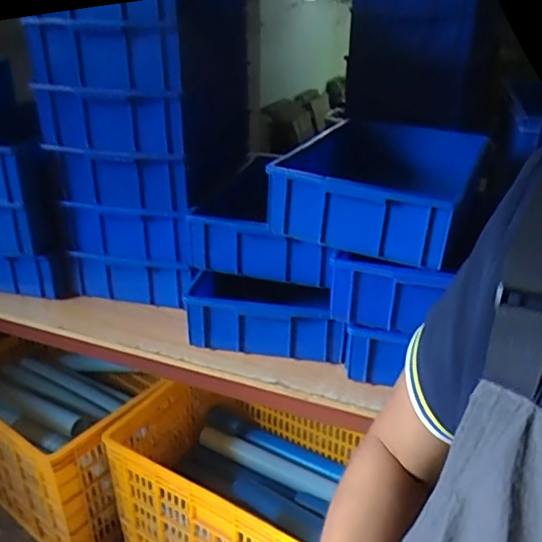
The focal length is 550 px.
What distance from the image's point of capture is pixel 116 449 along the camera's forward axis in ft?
4.091

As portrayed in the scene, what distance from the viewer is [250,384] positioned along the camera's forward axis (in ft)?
2.833

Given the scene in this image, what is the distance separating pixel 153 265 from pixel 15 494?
830 mm

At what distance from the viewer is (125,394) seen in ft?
5.549

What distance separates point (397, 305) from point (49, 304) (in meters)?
0.657

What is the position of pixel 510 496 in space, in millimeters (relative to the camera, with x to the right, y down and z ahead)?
(101, 95, 231)

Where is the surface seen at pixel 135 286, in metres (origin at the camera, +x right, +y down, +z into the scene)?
(-0.248, 0.029, 1.004)

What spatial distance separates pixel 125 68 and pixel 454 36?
2.114ft

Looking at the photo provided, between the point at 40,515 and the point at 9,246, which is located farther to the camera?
the point at 40,515

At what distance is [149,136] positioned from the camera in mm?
967

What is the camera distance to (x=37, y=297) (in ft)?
3.475

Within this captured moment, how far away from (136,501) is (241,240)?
750 millimetres

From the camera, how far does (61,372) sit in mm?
1666

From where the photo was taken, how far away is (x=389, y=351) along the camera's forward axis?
31.51 inches

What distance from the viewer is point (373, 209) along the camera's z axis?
0.729 m

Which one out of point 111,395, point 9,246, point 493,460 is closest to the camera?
point 493,460

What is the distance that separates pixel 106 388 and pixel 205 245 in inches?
36.82

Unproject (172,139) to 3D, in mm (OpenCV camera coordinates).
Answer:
(-155, -209, 867)

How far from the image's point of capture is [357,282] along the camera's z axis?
2.511ft

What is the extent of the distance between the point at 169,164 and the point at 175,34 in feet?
0.646

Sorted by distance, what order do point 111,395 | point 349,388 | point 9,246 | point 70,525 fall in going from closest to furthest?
point 349,388 < point 9,246 < point 70,525 < point 111,395

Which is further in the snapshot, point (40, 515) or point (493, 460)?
point (40, 515)

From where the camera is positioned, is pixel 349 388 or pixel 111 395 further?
pixel 111 395
